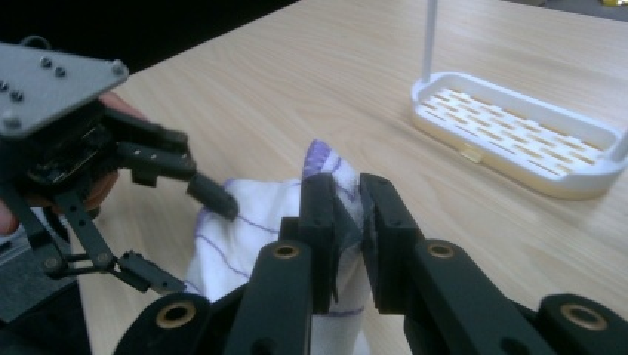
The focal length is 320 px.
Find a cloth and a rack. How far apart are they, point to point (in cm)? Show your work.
Cloth: pixel (252, 222), depth ≈ 23.3 cm
Rack: pixel (519, 139), depth ≈ 25.4 cm
Gap in the image plane ≈ 21.7 cm
Depth gap = 25.4 - 23.3 = 2.1 cm
Straight-line distance = √(gap in the image plane² + depth gap²) = √(21.7² + 2.1²) = 21.8 cm
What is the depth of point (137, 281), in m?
0.183
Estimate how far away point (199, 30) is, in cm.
74.4
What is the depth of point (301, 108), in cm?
35.0
